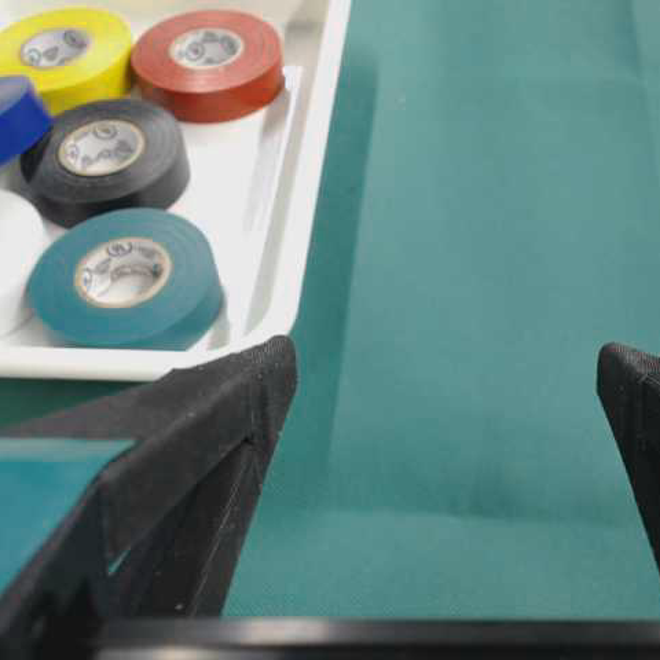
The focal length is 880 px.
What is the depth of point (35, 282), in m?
0.341
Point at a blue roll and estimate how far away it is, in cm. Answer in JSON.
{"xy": [128, 281], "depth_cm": 36.8}
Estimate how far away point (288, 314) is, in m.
0.313
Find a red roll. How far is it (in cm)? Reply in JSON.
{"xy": [211, 65], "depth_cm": 44.0}
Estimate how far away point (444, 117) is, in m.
0.443
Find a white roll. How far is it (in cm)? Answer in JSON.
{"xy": [24, 239], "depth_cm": 36.1}
